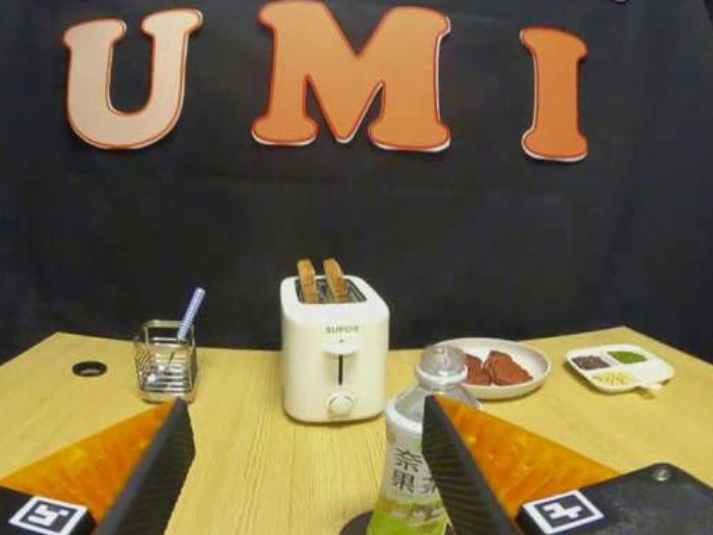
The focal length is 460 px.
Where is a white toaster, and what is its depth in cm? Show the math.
Position in the image: (336, 331)
Edges: (282, 349), (387, 349)
Apparent span = 387 - 282 = 105 px
Actual span ~ 11.1 cm
Distance = focal length * actual span / apparent span = 460 * 11.1 / 105 = 48.6 cm
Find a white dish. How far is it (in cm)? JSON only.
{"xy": [542, 369], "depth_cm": 50.6}
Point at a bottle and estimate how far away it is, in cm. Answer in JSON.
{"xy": [405, 530], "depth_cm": 21.0}
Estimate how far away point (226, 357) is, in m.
0.646
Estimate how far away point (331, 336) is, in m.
0.463
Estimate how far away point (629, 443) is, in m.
0.326
